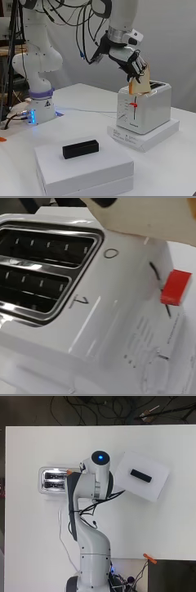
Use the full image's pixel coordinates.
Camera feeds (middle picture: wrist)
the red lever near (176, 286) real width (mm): 20
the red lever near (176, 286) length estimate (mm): 35
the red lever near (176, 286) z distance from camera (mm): 233
